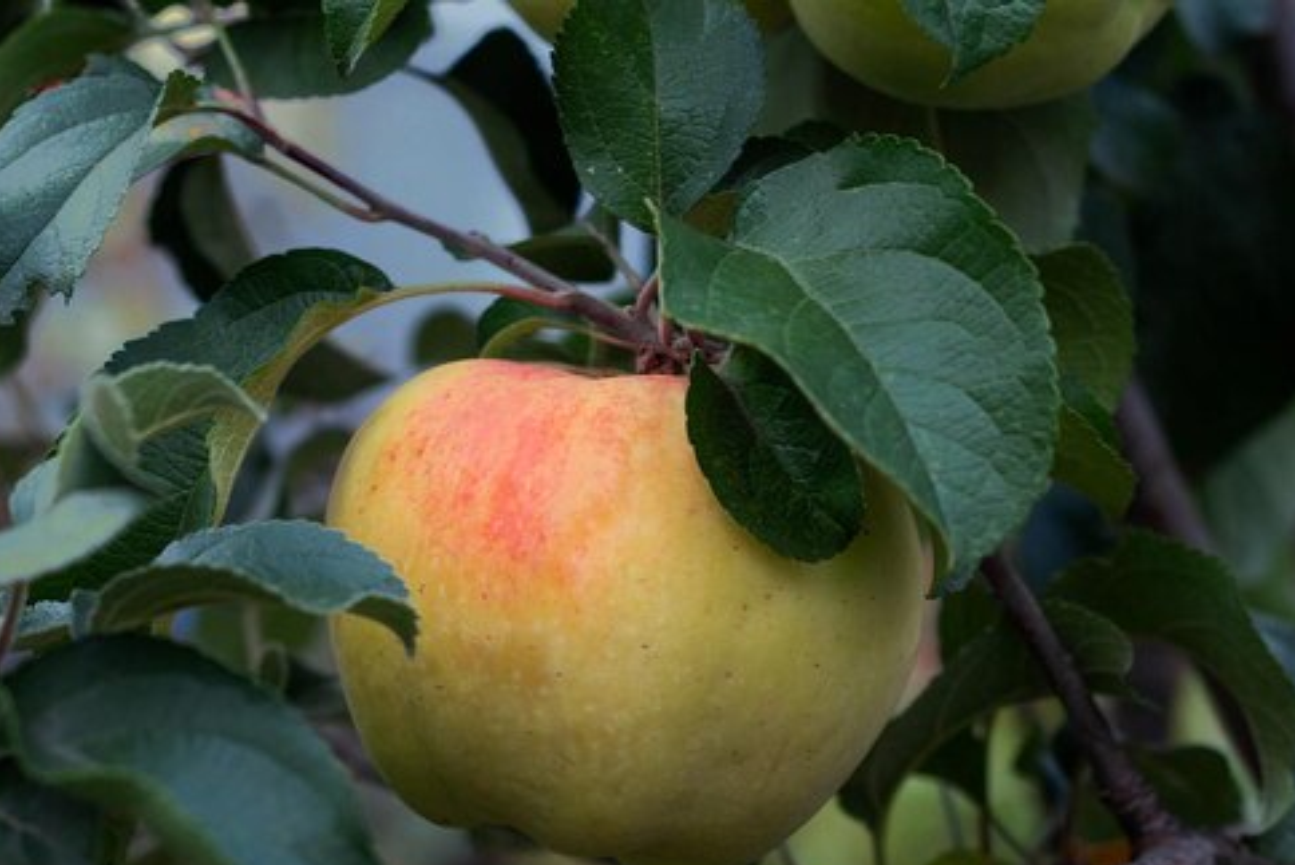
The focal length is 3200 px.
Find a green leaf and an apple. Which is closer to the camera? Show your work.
Green leaf: at (231, 826), depth: about 36.9 cm
Apple: at (608, 622), depth: about 42.2 cm
Compare the depths: 36.9 < 42.2
Closer to the camera: green leaf
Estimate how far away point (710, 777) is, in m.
0.435
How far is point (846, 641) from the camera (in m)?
0.436
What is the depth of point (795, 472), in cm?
42.1
